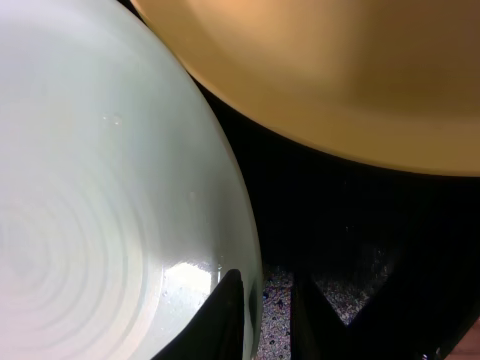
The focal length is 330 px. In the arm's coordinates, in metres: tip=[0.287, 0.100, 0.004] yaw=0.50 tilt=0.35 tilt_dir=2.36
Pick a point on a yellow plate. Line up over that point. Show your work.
Yellow plate: at (431, 86)
Going straight down, the gripper lands at: (267, 277)
Gap right in the image: about 0.046 m
Gap up in the image: about 0.061 m
Image right, in the arm's axes = (cos(yaw), sin(yaw)) = (cos(0.50), sin(0.50)) = (0.878, 0.479)
Image up, in the arm's axes = (-sin(yaw), cos(yaw)) = (-0.479, 0.878)
Move = gap right * image right + gap up * image up = 0.046 * (0.878, 0.479) + 0.061 * (-0.479, 0.878) = (0.011, 0.076) m
New position = tip + move = (0.287, 0.100) + (0.011, 0.076) = (0.298, 0.176) m
Distance to move = sqrt(0.011^2 + 0.076^2) = 0.077 m
Lined up before the move (within 0.02 m)? 0.077 >= 0.02, so no
